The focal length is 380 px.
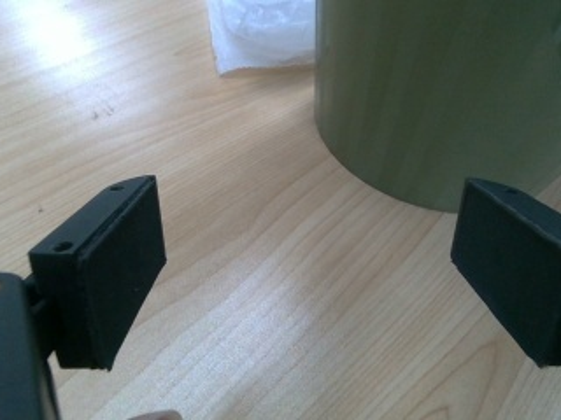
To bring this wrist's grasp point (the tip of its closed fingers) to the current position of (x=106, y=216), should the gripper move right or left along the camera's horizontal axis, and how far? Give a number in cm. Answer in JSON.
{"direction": "left", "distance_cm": 4.3}

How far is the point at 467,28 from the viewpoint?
0.133 meters

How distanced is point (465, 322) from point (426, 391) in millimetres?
38

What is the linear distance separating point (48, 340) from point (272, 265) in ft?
0.422

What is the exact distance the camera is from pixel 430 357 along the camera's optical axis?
165 millimetres

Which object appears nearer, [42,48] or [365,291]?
[365,291]

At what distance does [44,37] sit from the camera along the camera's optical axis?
314 millimetres

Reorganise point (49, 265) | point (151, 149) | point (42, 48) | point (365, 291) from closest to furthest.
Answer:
point (49, 265), point (365, 291), point (151, 149), point (42, 48)

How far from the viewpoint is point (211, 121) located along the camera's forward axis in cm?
25.6

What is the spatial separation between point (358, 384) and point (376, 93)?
130 millimetres

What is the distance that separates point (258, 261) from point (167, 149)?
99 mm

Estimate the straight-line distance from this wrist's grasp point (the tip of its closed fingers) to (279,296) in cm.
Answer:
8.7

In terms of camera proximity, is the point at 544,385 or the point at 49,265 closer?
the point at 49,265

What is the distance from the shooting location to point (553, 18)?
12.1cm

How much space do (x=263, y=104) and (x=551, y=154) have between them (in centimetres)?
17.4

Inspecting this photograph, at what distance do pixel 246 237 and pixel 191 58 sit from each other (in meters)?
0.174

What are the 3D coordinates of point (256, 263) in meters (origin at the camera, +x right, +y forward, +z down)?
(-0.012, 0.192, 0.027)

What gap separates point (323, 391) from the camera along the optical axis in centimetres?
15.7

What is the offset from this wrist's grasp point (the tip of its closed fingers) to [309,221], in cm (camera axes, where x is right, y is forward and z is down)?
(0.9, 10.0, 1.1)

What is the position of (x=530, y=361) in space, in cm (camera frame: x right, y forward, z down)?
(11.1, 16.5, 6.7)

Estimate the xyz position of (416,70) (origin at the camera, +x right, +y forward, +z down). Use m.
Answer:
(0.056, 0.156, -0.058)

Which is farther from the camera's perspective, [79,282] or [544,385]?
[544,385]

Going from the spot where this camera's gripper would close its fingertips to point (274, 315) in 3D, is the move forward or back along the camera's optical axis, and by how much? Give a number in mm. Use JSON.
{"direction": "forward", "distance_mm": 68}

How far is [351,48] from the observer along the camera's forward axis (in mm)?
174

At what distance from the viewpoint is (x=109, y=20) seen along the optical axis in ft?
1.091

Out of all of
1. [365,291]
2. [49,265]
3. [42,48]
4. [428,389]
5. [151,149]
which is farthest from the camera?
[42,48]

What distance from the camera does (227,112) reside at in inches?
10.30
